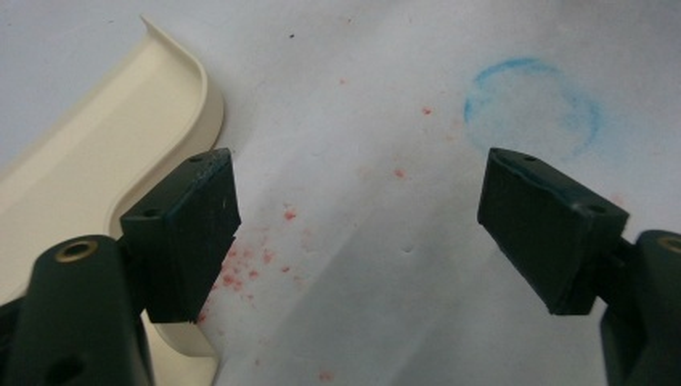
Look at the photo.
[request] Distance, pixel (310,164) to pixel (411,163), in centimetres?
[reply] ~4.1 cm
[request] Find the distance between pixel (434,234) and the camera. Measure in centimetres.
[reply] ~12.1 cm
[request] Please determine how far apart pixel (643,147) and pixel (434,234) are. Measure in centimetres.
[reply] ~7.4 cm
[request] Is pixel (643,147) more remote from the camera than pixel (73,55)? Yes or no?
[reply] no
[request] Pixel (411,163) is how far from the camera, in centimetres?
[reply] ~13.4 cm
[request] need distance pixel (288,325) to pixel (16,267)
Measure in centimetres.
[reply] ~13.8 cm
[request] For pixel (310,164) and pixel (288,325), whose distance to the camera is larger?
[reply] pixel (310,164)
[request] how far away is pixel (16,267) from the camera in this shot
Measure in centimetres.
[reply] ~16.1 cm
